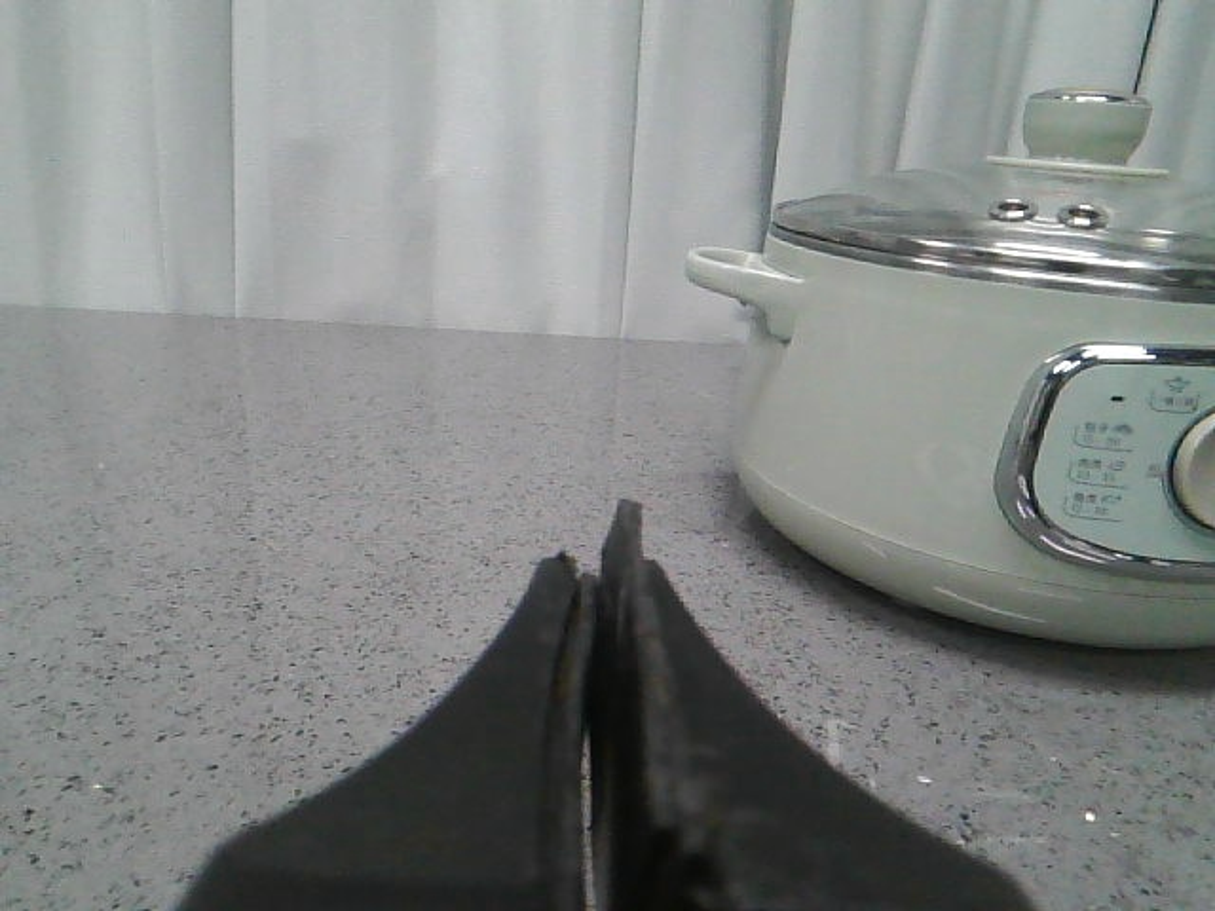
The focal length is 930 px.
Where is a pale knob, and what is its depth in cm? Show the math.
Pixel: (1083, 124)
Endpoints: (1083, 161), (1088, 89)
Span in pixels = sqrt((1088 - 1083)^2 + (161 - 89)^2) = 72 px
Physical span: about 2.7 cm
Distance from the camera = focal length * physical span / span in pixels = 930 * 2.7 / 72 = 34.9 cm
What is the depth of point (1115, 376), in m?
0.28
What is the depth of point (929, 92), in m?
0.74
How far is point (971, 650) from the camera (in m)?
0.33
